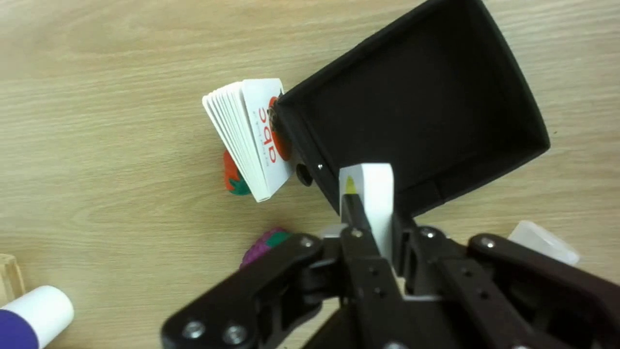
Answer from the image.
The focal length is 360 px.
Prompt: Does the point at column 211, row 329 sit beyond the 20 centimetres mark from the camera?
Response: no

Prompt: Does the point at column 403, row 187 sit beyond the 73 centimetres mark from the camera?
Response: no

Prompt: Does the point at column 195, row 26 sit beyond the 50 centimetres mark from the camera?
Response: no

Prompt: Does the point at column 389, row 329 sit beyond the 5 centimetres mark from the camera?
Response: yes

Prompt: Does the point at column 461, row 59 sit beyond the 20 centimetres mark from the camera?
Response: yes

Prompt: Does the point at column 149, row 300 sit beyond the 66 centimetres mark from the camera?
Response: no

